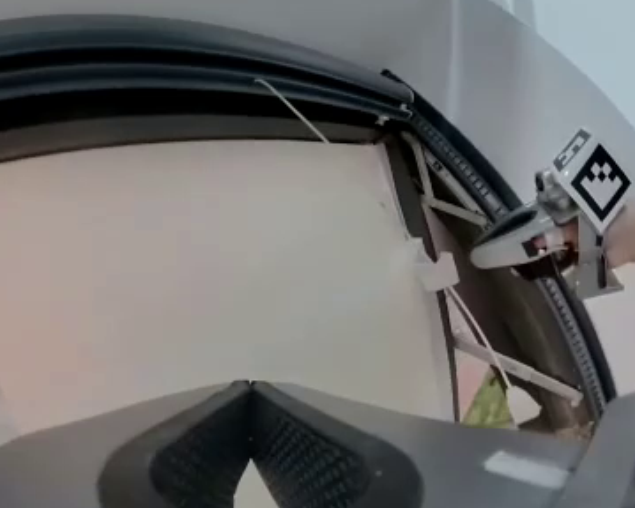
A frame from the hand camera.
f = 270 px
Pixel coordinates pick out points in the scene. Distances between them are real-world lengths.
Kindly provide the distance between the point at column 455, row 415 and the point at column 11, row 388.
approx. 32.9 in
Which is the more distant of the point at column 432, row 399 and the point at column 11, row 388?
the point at column 432, row 399
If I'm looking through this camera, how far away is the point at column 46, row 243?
approx. 6.7 in
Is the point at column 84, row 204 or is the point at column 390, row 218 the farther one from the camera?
the point at column 390, row 218
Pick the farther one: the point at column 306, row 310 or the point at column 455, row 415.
the point at column 455, row 415
